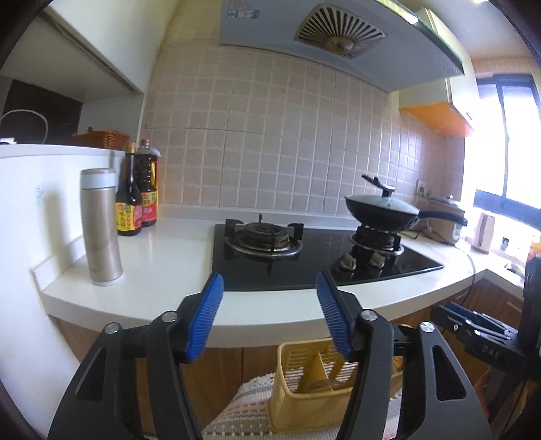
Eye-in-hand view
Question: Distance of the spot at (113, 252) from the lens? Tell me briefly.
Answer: 28.5 centimeters or so.

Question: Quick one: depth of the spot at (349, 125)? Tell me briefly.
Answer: About 83.3 centimeters.

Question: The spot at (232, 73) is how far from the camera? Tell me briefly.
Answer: 66.6 centimeters.

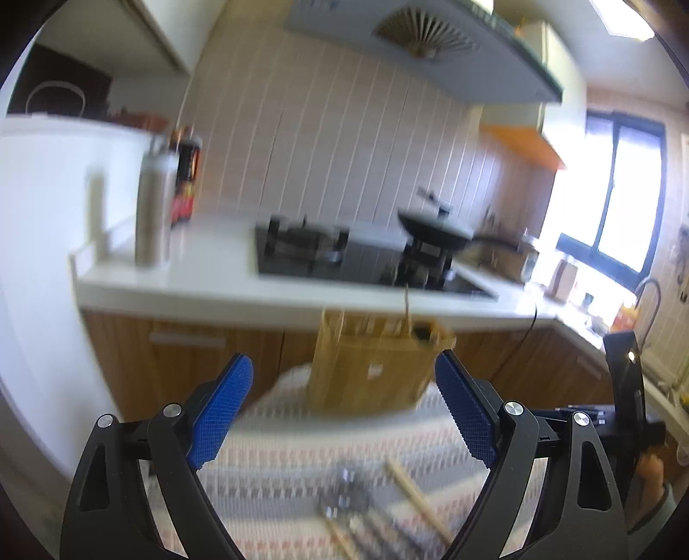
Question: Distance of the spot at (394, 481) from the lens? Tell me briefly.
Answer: 26.9 centimeters or so.

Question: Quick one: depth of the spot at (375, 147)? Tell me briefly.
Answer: About 91.7 centimeters.

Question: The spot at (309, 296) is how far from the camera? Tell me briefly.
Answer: 44.9 centimeters.

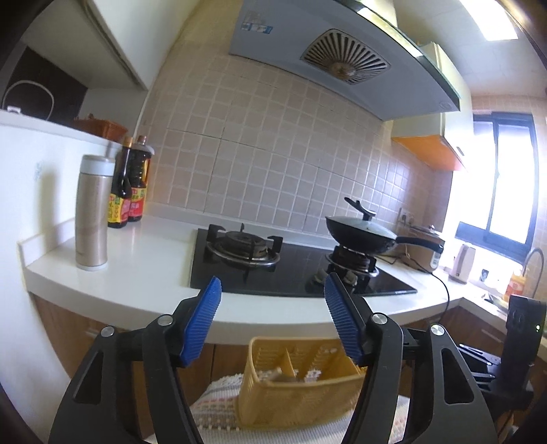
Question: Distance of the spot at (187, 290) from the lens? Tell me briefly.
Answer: 33.5 centimeters or so.

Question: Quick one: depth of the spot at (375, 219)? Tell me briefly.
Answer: About 109.2 centimeters.

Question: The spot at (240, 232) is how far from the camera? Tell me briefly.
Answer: 65.5 centimeters.

